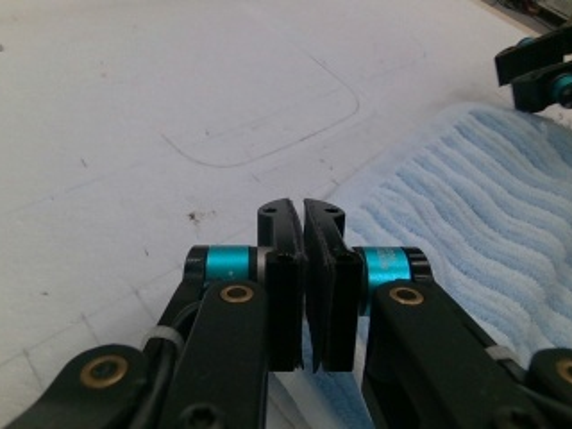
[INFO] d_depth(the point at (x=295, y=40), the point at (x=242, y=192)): 11.4 centimetres.
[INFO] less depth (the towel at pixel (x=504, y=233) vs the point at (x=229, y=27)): The towel at pixel (x=504, y=233).
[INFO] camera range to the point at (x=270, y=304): 8.1 centimetres.
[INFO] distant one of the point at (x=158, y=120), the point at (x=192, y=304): The point at (x=158, y=120).
